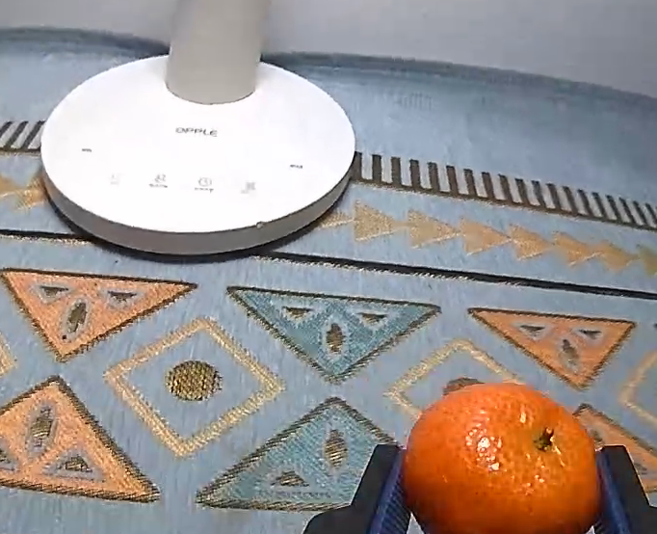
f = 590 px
the surface at x=524, y=253 camera distance: 10.9 in
the surface at x=214, y=531 ↔ the surface at x=388, y=51 distance: 11.7 in
camera-to-surface at x=155, y=418 distance: 7.3 in
the surface at x=434, y=239 distance from lens: 10.8 in
the surface at x=388, y=51 distance from lens: 14.0 in
viewer distance to the surface at x=214, y=531: 6.3 in
farther from lens, the surface at x=588, y=491 or the surface at x=311, y=141: the surface at x=311, y=141
the surface at x=524, y=253 / the surface at x=588, y=491 distance: 7.7 in
